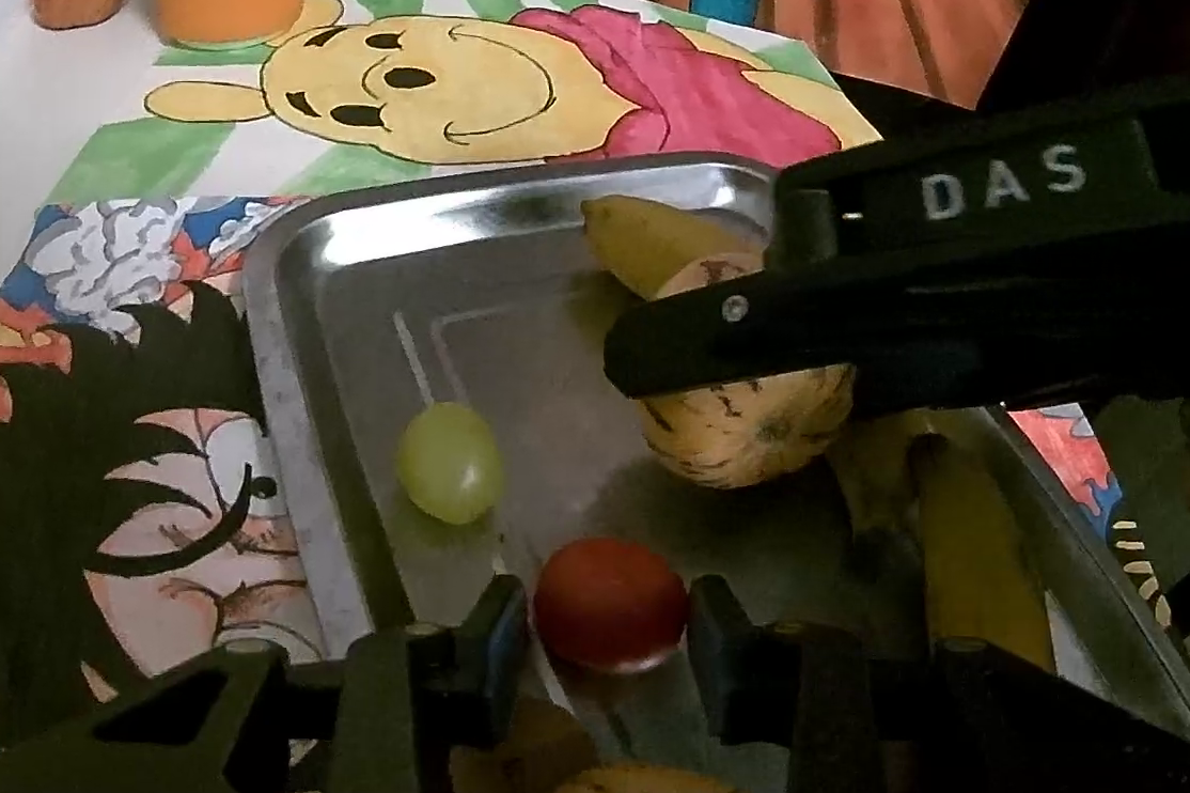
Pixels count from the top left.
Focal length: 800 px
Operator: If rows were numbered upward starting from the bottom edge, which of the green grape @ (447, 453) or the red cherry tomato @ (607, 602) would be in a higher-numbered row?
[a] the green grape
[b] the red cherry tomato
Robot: a
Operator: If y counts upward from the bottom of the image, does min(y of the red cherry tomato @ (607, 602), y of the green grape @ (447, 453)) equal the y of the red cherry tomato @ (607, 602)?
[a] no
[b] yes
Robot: b
